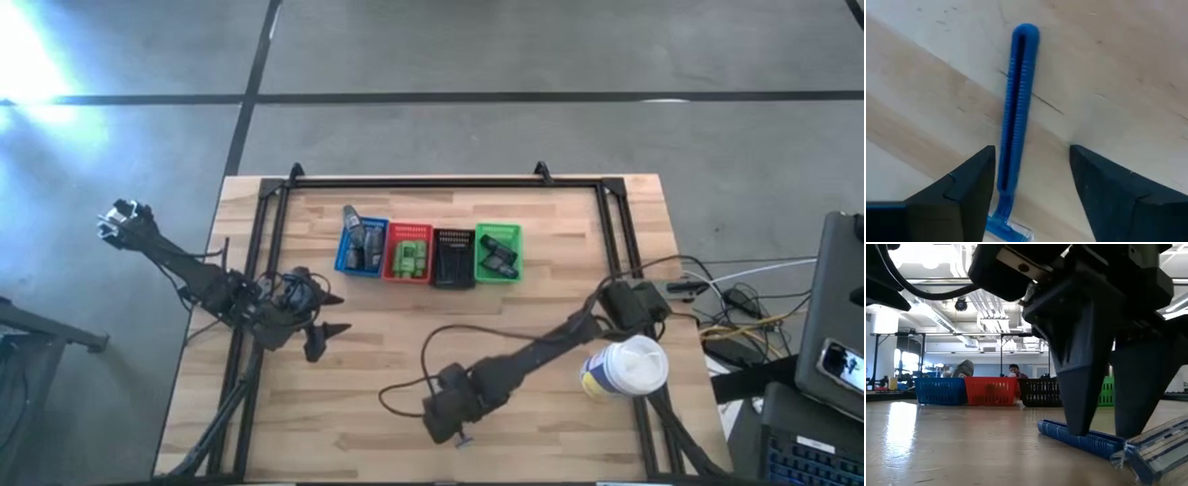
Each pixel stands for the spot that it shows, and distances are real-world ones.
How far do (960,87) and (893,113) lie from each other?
43 millimetres

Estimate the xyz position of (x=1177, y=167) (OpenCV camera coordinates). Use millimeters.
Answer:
(63, 20, 93)

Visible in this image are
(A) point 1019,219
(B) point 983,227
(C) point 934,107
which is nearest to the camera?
(B) point 983,227

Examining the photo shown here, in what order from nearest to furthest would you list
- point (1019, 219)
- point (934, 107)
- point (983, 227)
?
1. point (983, 227)
2. point (934, 107)
3. point (1019, 219)

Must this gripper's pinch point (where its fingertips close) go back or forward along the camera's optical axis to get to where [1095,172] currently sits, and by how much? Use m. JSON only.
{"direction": "back", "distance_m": 0.028}

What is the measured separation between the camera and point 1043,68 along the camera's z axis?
8.5cm

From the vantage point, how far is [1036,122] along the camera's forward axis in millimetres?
96

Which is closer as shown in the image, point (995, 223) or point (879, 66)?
point (879, 66)

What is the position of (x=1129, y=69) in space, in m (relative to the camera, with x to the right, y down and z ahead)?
(0.037, -0.018, 0.079)

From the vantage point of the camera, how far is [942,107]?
0.336 feet

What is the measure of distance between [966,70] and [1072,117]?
49 millimetres

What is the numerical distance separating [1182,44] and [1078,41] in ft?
0.111

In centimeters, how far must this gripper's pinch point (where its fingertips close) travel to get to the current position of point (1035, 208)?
3.1

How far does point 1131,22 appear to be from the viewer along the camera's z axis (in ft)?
0.240

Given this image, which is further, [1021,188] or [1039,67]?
[1021,188]

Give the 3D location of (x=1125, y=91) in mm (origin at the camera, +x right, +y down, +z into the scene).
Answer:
(37, -11, 83)

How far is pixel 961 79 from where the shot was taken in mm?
95

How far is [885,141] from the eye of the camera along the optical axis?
0.119 metres

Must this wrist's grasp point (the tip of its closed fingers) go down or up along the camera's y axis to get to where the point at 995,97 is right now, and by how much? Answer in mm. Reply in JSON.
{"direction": "up", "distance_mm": 29}

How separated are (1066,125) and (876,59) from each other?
0.091 m

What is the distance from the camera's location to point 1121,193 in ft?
0.218

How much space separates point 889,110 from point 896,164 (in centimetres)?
3.5

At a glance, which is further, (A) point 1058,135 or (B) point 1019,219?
(B) point 1019,219

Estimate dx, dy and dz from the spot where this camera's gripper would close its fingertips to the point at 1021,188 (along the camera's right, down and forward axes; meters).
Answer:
(-0.009, 0.017, 0.006)

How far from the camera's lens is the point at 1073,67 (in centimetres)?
8.2

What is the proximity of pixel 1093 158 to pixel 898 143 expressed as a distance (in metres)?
0.102

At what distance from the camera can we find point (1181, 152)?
0.090 metres
